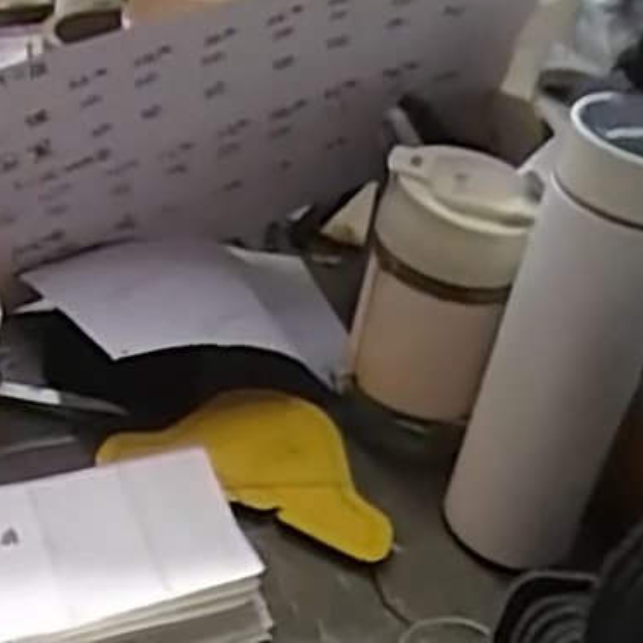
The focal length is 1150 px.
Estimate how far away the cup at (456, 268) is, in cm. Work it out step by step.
Edges: (470, 149), (402, 415)
Real size ~ 14.3 cm
Apparent size = sqrt((470 - 402)**2 + (415 - 149)**2) = 275 px
Distance = focal length * real size / apparent size = 1150 * 14.3 / 275 = 59.8 cm
